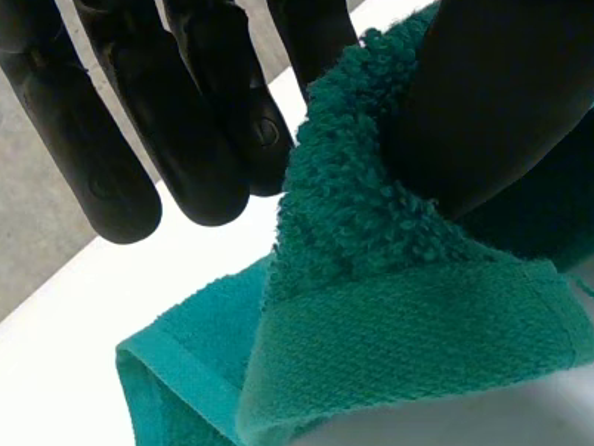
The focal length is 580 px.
- Work out whether the surface at (5, 123) or the surface at (110, 378) is the more distant one. Format: JSON
- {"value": "surface at (5, 123)"}
- depth from camera for the surface at (148, 316)
Use inches. Format: JSON
- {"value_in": 16.2}
- Of the surface at (201, 434) and the surface at (43, 211), which one is farther from the camera? Format: JSON
- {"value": "surface at (43, 211)"}
- Depth-wise, how much farther is the surface at (254, 285) than the surface at (538, 424) in inches? Format: JSON
- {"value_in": 3.9}
- The surface at (5, 123) from the surface at (110, 378), distance in inches? Format: JSON
- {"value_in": 14.4}
